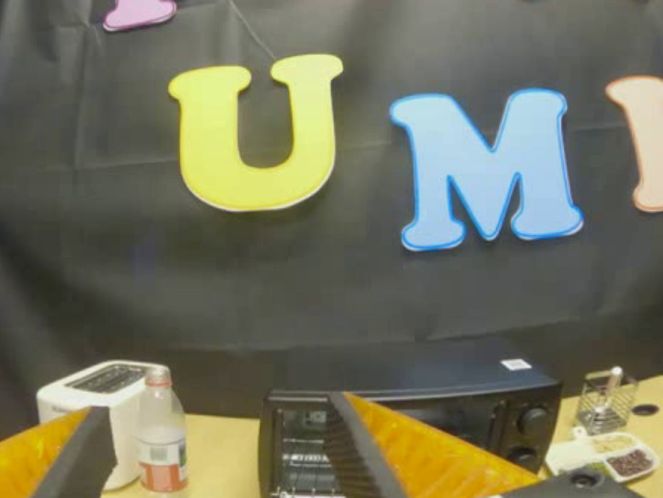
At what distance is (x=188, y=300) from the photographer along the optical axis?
0.850 m

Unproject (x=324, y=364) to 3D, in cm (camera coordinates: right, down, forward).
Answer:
(-0.4, 18.6, 65.9)

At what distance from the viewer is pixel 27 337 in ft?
2.837

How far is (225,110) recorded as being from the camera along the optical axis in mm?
861

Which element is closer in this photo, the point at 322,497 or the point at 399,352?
the point at 322,497

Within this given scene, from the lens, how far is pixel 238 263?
84.8cm

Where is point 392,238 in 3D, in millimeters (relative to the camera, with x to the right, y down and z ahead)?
(109, -19, 840)

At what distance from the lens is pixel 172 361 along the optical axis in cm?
85.0

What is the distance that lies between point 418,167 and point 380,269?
217 millimetres

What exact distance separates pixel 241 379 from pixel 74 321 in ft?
1.223

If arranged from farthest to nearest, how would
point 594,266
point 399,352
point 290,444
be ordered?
point 594,266
point 399,352
point 290,444

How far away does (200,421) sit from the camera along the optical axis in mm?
827

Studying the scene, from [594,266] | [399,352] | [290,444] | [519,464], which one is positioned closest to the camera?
[519,464]

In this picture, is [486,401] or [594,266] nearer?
[486,401]

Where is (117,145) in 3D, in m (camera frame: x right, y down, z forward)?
(-0.432, -0.238, 0.867)

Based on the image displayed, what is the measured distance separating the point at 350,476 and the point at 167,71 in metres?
0.969

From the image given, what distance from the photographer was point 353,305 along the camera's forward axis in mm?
839

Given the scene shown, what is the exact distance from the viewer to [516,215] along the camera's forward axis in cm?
82.8

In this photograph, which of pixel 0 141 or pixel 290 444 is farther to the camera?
pixel 0 141

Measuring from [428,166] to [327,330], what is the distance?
0.378m

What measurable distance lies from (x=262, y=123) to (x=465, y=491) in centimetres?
86.0

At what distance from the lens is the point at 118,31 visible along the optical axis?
2.936 ft

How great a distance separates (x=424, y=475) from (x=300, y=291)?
742 mm
